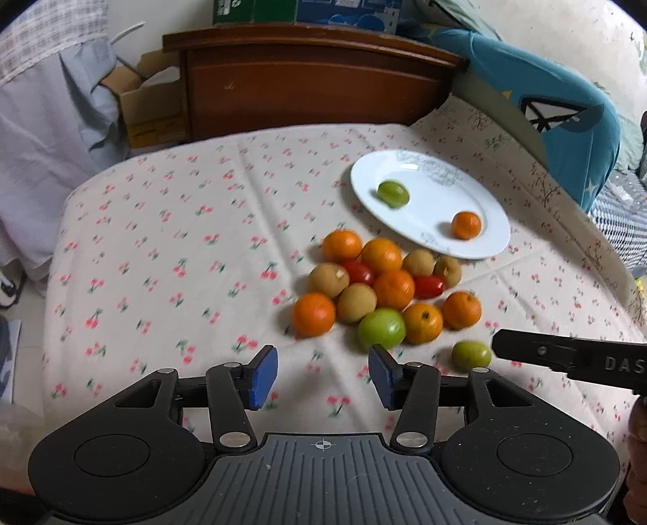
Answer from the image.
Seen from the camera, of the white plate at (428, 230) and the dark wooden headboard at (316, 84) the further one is the dark wooden headboard.
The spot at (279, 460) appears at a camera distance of 5.4 centimetres.
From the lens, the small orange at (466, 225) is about 28.2 centimetres away.
